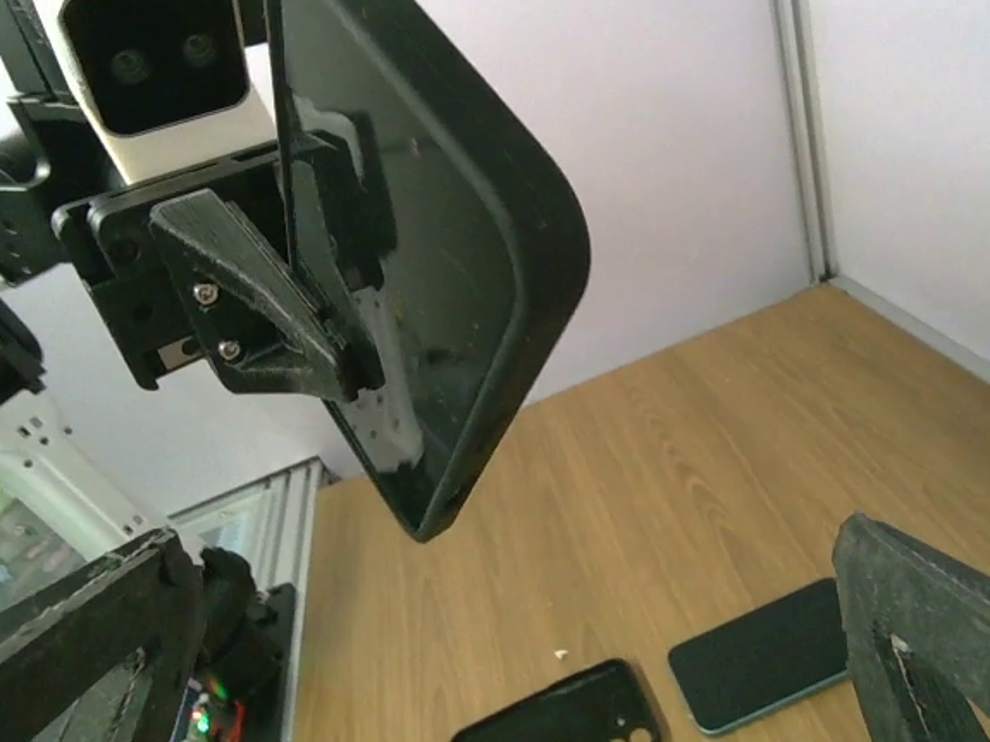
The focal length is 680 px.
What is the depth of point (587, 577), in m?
0.60
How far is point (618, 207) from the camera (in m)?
0.82
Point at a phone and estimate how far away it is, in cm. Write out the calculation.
Pixel: (779, 655)
Edge pixels: (747, 613), (788, 704)
Size in the image = √((788 − 747)² + (704 − 613)²) = 100 px
Real size ≈ 6.9 cm
Depth = focal length × real size / size in the image = 680 × 6.9 / 100 = 46.9 cm
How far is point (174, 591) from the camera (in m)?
0.09
